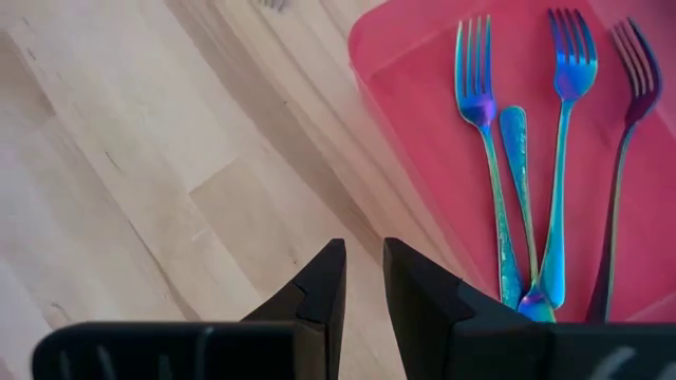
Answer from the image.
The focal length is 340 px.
the move, not forward, that aims the claw at the red tray near 391,73? No need to be exact.
right: 27 millimetres; up: 50 millimetres
How far does the arm still need to advance before the fingertips are even with the red tray near 391,73? No need to be exact.
~155 millimetres
